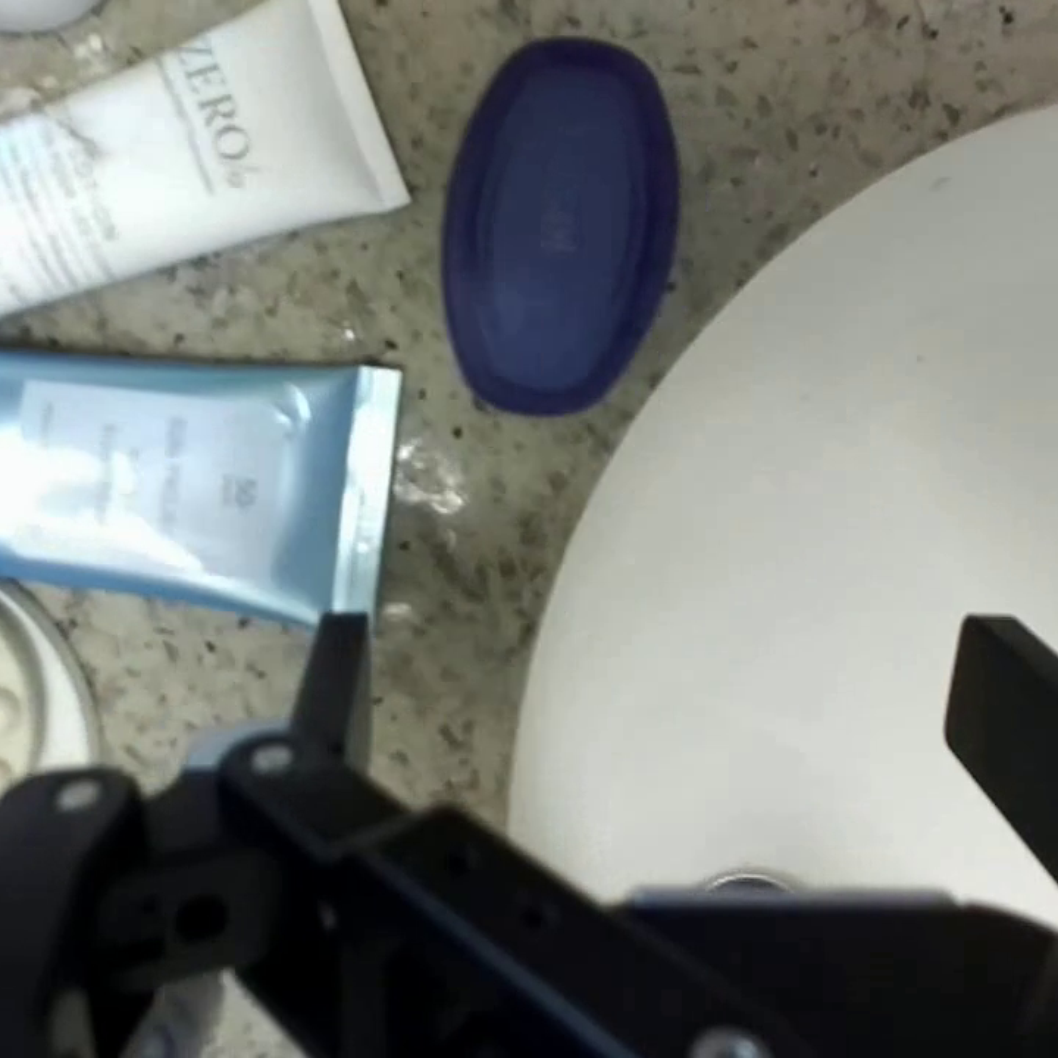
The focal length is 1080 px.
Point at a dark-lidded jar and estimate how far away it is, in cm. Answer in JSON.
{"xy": [559, 229], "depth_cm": 15.8}
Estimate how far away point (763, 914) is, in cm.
9.5
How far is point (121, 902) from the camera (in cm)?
10.3
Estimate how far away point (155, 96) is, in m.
0.194
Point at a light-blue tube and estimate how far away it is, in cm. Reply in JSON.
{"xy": [140, 476], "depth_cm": 20.4}
